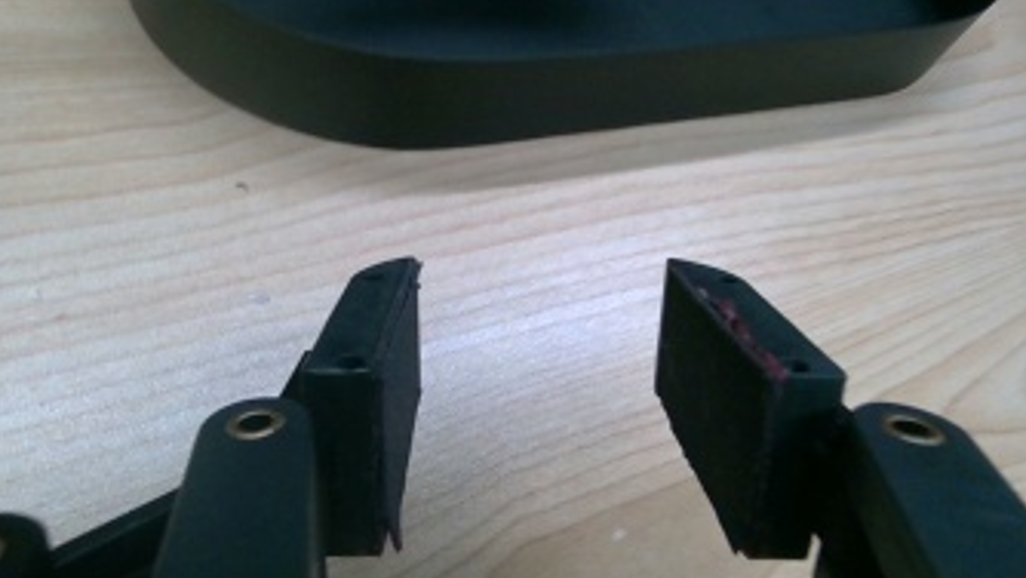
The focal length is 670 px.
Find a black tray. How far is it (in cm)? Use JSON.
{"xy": [400, 26], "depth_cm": 19.2}
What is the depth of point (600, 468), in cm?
13.5
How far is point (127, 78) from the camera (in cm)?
16.4
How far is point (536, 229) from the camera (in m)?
0.164
